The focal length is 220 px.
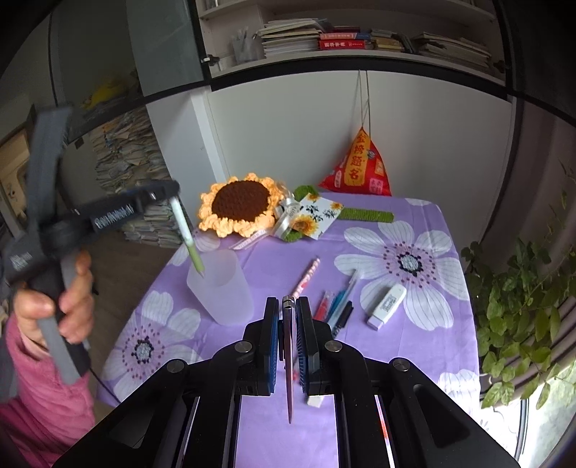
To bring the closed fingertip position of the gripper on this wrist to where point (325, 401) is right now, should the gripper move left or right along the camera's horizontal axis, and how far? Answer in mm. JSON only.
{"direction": "right", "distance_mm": 45}

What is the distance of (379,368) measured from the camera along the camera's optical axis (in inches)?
2.66

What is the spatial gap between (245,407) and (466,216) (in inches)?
35.38

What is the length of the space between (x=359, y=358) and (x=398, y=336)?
0.241m

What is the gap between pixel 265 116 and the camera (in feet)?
2.032

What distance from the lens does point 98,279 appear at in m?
1.201

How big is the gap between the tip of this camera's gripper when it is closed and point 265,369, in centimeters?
5.8

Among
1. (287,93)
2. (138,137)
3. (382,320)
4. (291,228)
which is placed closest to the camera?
(382,320)

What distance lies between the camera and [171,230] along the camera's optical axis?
3.957ft

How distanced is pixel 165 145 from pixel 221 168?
254 mm

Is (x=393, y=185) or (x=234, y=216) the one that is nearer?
(x=234, y=216)

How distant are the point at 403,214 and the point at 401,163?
277 millimetres

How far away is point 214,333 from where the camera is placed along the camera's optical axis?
0.990 feet

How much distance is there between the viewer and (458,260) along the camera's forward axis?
0.319 metres

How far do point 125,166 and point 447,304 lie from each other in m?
1.469

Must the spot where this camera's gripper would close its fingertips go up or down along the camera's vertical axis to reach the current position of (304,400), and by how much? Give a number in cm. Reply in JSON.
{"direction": "down", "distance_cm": 14.6}

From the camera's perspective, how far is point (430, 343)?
0.234m

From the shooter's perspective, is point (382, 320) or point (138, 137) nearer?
point (382, 320)

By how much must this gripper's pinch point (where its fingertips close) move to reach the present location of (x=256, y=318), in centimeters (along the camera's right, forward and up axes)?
(-4.6, 18.6, -7.1)

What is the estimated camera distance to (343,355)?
0.231ft

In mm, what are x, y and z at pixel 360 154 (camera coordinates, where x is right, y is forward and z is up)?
(196, 532, 243)

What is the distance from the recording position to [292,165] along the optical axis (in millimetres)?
724

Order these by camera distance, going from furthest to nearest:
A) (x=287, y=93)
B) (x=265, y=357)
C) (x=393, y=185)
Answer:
(x=393, y=185), (x=287, y=93), (x=265, y=357)

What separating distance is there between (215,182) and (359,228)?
1.903 ft

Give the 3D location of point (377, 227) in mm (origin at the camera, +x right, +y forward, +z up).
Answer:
(183, 420, 37)

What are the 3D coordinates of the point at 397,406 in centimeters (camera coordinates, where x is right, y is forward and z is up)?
(3.4, 4.8, -4.9)

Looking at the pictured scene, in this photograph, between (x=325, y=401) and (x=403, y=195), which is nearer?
(x=325, y=401)
